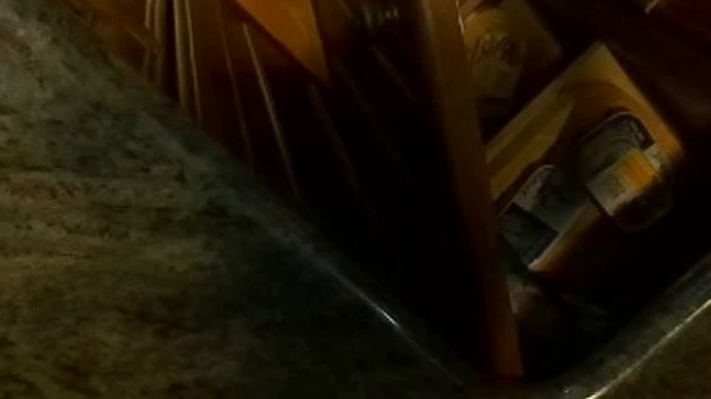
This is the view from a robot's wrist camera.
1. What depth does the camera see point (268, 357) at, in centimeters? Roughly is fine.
54 cm, roughly.
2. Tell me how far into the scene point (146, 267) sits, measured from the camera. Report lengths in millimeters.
Approximately 512 mm.
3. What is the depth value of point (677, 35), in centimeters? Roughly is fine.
About 85 cm.
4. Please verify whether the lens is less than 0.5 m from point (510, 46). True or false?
False.
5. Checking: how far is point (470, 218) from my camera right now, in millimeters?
Approximately 584 mm.
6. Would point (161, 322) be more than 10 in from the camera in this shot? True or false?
True.
